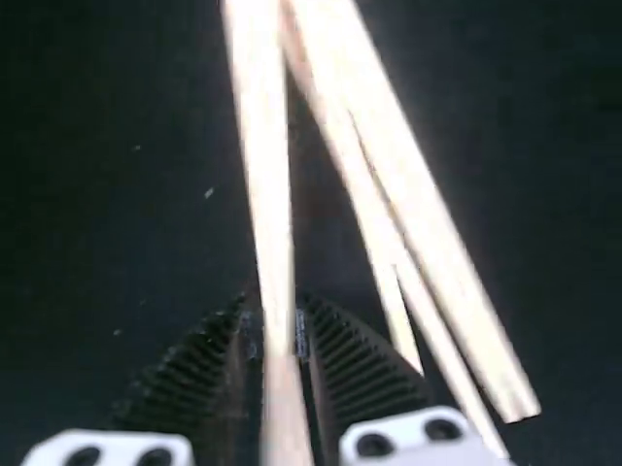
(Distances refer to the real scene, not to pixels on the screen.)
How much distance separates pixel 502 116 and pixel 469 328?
0.063 m

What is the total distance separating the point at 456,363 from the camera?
0.447ft

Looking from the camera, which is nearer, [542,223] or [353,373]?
[353,373]

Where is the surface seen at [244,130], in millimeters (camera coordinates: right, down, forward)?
(-20, -27, 113)

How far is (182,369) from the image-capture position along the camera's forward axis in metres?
0.094

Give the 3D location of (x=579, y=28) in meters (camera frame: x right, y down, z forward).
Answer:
(0.066, -0.052, 0.112)

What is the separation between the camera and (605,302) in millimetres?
139

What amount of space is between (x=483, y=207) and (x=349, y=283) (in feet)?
0.145

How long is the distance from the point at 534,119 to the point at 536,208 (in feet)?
0.083

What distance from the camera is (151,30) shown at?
106mm

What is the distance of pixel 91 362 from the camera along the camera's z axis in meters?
0.133

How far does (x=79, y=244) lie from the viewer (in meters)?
0.122

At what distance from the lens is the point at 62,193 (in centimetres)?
11.7

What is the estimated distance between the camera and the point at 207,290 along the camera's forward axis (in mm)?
127

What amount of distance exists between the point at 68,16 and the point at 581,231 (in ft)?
0.487

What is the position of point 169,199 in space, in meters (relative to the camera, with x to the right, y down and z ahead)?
(-0.041, -0.009, 0.119)

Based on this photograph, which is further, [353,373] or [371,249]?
[371,249]

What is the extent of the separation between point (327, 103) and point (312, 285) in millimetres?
51

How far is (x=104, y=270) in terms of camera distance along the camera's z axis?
124 millimetres

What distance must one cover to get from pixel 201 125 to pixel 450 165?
2.66 inches
